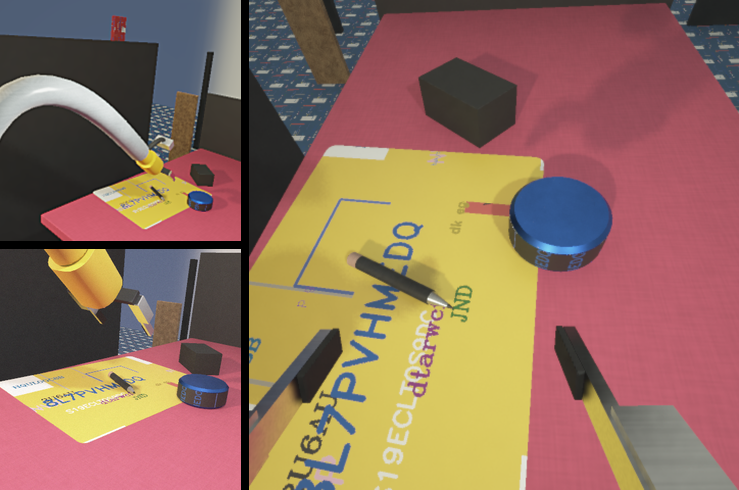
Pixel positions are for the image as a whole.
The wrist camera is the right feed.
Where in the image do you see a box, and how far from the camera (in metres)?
[469,100], 0.336 metres

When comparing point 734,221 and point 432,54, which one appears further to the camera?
point 432,54

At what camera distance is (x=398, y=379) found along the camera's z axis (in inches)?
8.88

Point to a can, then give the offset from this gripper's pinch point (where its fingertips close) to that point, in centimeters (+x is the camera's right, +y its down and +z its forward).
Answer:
(558, 224), offset (6.8, -5.0, 14.9)

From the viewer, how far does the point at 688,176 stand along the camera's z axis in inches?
13.30

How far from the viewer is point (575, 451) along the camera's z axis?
0.203m

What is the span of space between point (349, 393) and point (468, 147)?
27.6 centimetres

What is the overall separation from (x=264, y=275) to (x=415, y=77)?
1.134 feet

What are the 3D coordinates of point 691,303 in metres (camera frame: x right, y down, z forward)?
(0.154, 0.046, 0.259)

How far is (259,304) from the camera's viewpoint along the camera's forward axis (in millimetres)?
258

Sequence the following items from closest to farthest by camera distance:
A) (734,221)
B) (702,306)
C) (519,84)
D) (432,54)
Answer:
1. (702,306)
2. (734,221)
3. (519,84)
4. (432,54)

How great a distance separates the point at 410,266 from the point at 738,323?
0.261m

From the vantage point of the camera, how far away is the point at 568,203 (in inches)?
10.72

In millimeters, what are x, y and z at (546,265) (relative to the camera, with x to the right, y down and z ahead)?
(43, 17, 266)

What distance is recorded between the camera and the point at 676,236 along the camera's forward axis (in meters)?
0.296

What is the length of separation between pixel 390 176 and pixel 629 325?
0.274m

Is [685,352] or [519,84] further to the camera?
[519,84]

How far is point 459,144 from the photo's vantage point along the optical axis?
37.4 cm

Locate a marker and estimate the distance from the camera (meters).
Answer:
(396, 280), 0.257 meters

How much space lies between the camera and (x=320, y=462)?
0.197 metres
